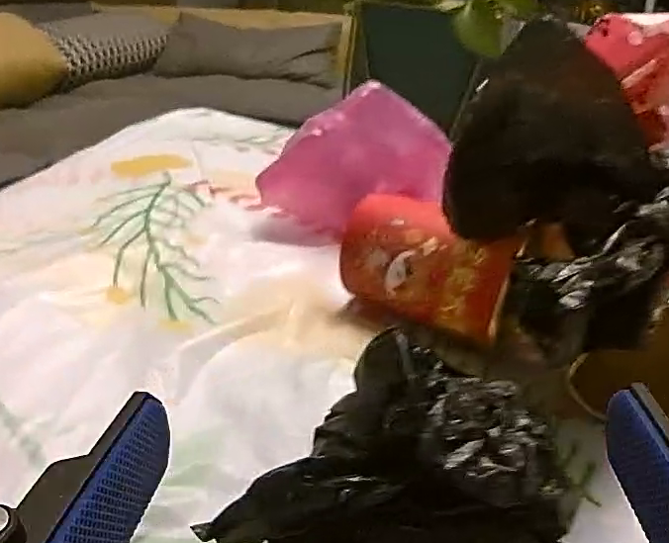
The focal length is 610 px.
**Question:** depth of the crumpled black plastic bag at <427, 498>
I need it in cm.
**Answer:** 13.5 centimeters, roughly.

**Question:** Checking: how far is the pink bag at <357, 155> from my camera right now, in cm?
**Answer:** That's 33.1 centimeters.

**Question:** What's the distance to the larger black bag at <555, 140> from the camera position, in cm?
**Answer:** Looks like 22.4 centimeters.

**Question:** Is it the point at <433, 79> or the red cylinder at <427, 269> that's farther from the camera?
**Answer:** The point at <433, 79> is more distant.

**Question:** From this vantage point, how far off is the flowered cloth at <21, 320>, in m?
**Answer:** Close to 0.232 meters.

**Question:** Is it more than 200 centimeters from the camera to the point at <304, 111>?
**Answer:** No.

